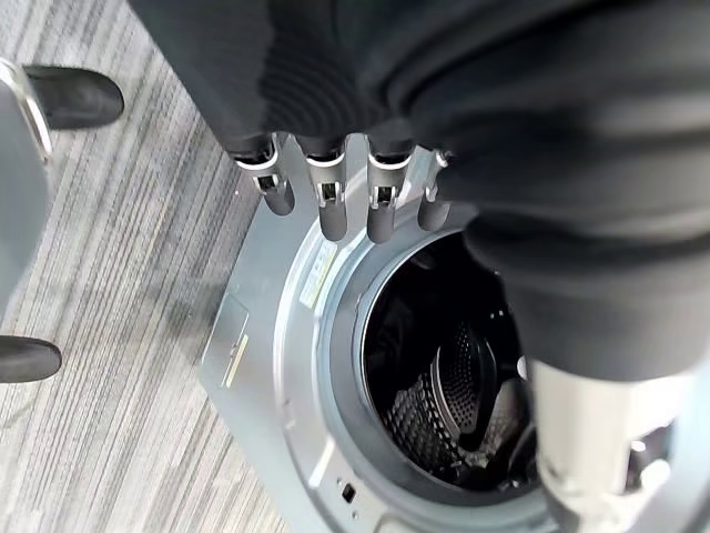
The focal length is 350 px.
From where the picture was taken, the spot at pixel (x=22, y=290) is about 420 mm away.
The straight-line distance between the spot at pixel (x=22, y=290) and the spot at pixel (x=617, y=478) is 587 mm.
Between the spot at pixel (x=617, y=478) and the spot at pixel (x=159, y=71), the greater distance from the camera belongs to the spot at pixel (x=159, y=71).
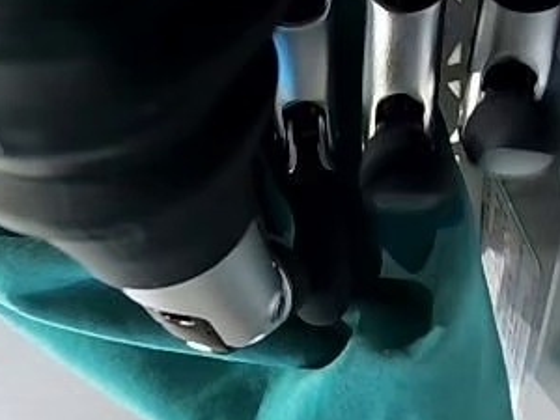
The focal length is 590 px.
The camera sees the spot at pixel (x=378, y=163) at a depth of 115 mm.
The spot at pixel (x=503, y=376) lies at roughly 161 mm from the camera.
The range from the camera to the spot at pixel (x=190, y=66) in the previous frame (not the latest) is 66 mm.
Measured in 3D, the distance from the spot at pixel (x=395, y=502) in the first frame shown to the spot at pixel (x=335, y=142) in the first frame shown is 323 mm.
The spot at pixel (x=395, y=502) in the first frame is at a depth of 319 mm.
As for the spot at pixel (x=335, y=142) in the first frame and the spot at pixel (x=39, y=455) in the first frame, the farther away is the spot at pixel (x=39, y=455) in the first frame.
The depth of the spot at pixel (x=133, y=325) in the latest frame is 122 mm.
